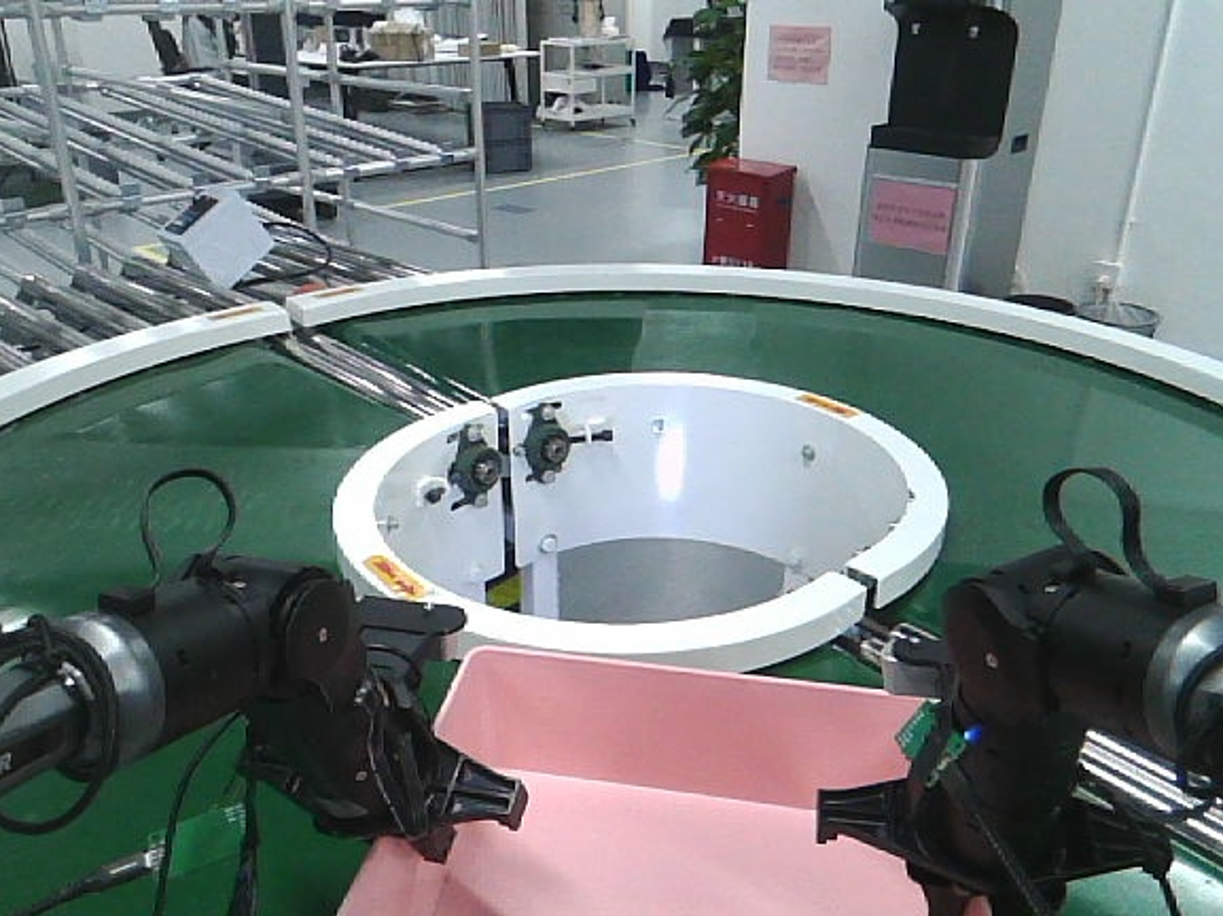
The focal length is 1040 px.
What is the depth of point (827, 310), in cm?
175.6
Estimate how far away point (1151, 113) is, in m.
3.277
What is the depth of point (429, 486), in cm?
119.5
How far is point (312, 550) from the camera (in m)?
1.031
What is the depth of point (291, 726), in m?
0.465
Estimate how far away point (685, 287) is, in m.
1.818
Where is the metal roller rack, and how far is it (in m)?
(64, 134), 2.092 m
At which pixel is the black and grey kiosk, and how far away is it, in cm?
(929, 200), 332.0 cm
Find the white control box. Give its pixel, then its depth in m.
(210, 230), 1.990 m
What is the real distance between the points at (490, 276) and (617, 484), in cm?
56.6
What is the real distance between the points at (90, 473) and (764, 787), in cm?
87.8
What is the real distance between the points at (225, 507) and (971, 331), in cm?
115.2
